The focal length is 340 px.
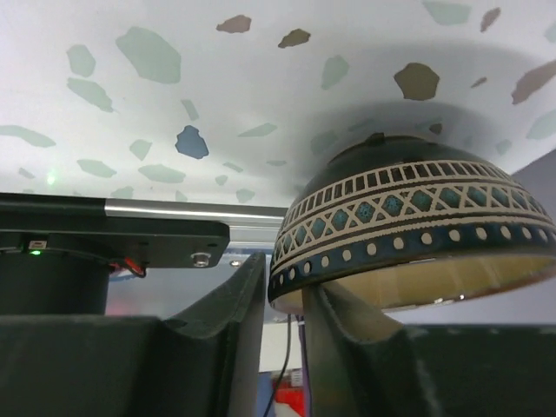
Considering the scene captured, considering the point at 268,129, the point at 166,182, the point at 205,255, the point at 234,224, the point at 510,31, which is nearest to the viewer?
the point at 510,31

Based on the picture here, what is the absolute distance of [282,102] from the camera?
0.117m

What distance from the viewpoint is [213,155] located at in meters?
0.143

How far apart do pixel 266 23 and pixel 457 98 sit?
76mm

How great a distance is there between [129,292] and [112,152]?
25.4 cm

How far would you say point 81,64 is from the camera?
3.75 inches

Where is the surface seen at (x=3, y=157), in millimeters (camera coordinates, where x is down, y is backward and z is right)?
(-22, -131, -109)

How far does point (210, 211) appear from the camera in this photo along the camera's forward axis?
0.623 ft

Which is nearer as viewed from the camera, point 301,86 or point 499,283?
point 301,86

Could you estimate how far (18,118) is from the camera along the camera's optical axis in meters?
0.113

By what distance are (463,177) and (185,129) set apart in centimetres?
9.7

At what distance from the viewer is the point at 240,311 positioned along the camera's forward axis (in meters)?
0.081

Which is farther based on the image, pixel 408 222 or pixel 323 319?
pixel 408 222

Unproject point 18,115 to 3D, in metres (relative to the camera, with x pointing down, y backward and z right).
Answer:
(-0.032, -0.111, -0.088)

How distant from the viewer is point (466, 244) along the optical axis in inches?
3.66

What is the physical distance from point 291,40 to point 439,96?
60mm

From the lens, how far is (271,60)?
3.95 inches
